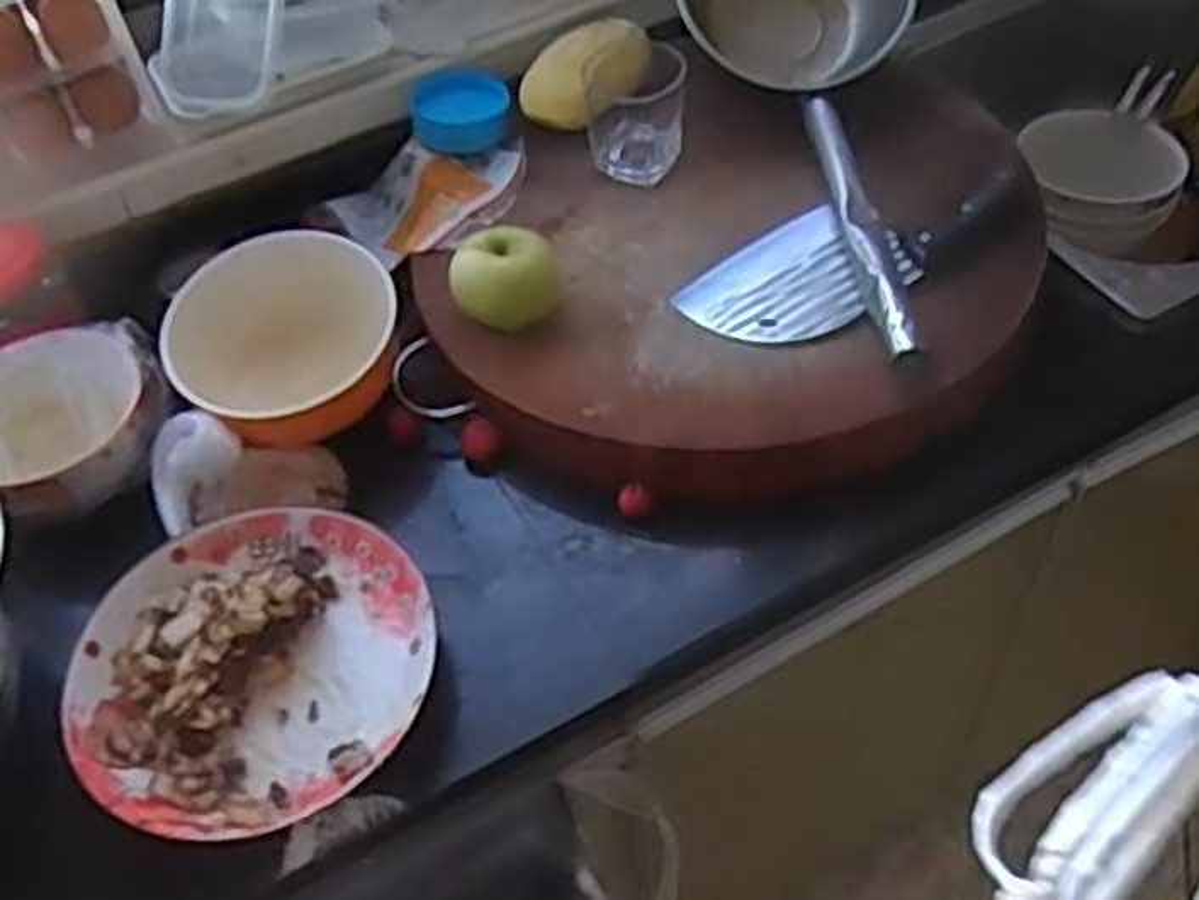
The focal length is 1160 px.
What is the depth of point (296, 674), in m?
0.619
